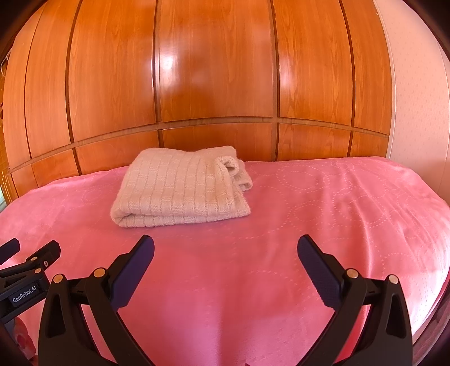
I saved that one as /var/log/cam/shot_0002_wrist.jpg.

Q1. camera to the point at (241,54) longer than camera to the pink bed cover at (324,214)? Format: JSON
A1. {"answer": true}

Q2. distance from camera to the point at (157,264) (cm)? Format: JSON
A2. {"answer_cm": 20.0}

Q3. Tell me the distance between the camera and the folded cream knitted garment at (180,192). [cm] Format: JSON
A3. {"answer_cm": 27.9}

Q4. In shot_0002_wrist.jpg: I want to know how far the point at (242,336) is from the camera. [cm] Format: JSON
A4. {"answer_cm": 11.5}

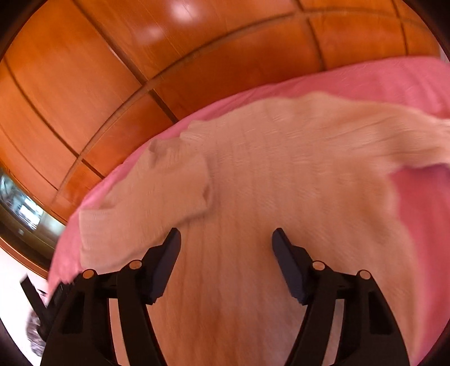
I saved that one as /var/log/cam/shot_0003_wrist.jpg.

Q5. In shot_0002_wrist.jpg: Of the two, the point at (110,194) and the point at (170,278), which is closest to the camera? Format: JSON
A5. {"answer": "point at (170,278)"}

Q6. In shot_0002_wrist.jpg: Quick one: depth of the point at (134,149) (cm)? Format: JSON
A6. {"answer_cm": 52.4}

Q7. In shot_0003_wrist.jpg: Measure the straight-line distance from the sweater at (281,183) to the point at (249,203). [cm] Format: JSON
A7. {"answer_cm": 3.5}

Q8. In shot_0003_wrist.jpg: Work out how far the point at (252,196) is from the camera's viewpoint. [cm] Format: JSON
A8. {"answer_cm": 15.9}

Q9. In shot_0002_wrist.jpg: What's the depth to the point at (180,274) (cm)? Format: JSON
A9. {"answer_cm": 18.6}

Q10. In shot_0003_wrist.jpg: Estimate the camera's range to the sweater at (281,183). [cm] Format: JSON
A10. {"answer_cm": 15.0}

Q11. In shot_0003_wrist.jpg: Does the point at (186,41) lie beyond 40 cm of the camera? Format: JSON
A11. {"answer": false}

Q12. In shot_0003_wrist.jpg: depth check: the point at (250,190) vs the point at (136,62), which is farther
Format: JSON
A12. {"answer": "point at (136,62)"}

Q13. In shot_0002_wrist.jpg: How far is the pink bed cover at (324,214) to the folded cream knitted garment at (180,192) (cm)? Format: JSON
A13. {"answer_cm": 25.8}

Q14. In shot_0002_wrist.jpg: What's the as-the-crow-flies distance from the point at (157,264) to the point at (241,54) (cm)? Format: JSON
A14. {"answer_cm": 58.9}

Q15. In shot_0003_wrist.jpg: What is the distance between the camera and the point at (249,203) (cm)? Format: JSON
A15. {"answer_cm": 15.8}

